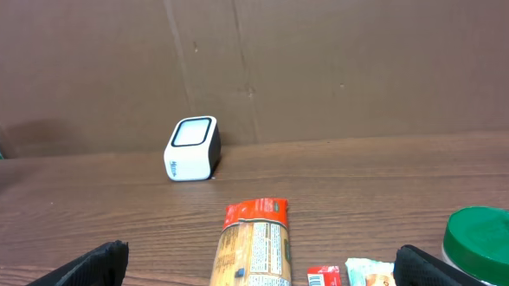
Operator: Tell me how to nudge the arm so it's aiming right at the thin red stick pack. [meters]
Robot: 0.065 metres to the right and 0.163 metres down
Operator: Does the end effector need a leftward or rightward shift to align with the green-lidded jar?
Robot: right
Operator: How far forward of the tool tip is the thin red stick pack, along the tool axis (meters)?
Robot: 0.138 metres
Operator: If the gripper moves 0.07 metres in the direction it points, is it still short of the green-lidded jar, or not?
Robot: yes
